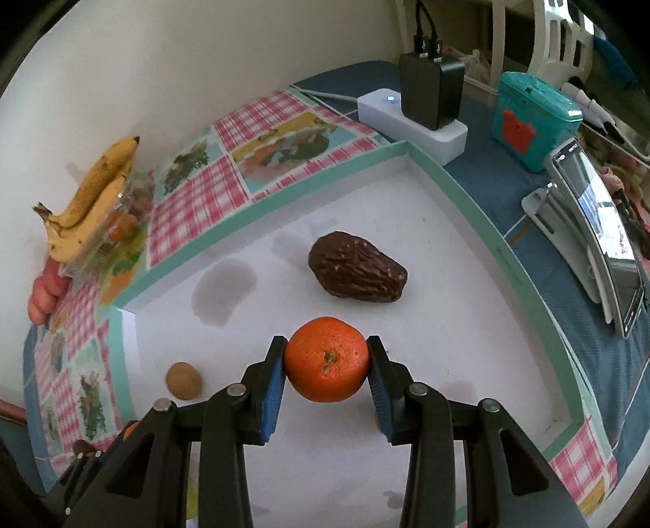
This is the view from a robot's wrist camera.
measured distance the spot at pixel (185,362) to the spot at pixel (394,214) (mm) = 188
estimated depth of the spot at pixel (529,352) (mm) = 111
deeper of the spot at pixel (185,362) and the spot at pixel (451,366) = spot at pixel (185,362)
sensor-to-spot at pixel (336,472) distance (mm) = 112
the spot at pixel (182,235) distance from viewpoint (mm) = 208
the spot at pixel (394,214) depth estimate (mm) = 168
